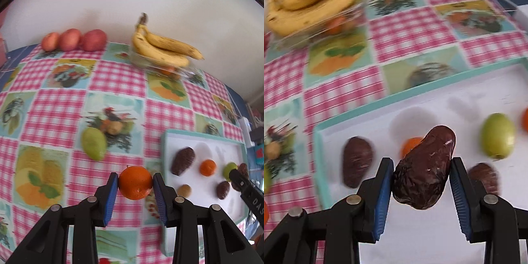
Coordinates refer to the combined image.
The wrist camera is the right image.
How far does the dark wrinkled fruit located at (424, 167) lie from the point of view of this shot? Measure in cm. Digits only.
10.2
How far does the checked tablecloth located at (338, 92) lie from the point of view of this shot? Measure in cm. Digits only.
25.4
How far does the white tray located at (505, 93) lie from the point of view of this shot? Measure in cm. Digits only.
24.3
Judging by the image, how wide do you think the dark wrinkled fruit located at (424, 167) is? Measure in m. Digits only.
0.027
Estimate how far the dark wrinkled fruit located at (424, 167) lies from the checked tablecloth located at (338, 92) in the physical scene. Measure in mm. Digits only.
200
